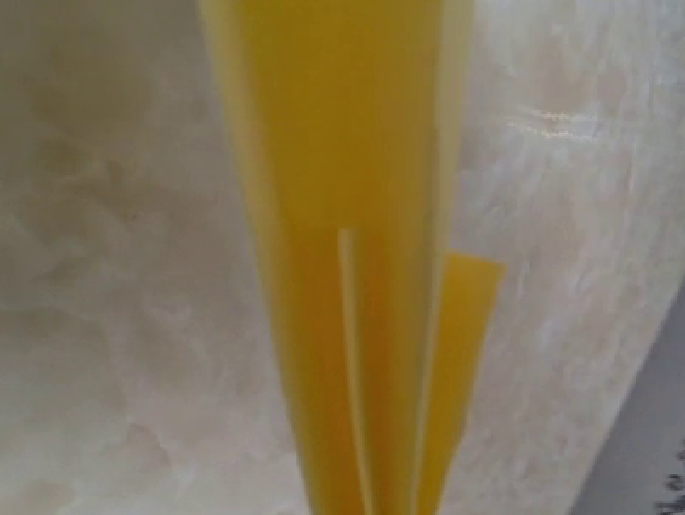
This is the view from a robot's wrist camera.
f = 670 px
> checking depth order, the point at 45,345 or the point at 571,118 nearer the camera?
point at 45,345
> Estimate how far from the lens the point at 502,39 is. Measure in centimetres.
24.3
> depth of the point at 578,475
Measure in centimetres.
45.0
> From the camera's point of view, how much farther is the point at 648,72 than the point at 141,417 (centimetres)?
18.6
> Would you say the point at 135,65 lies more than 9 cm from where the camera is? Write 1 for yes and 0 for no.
1
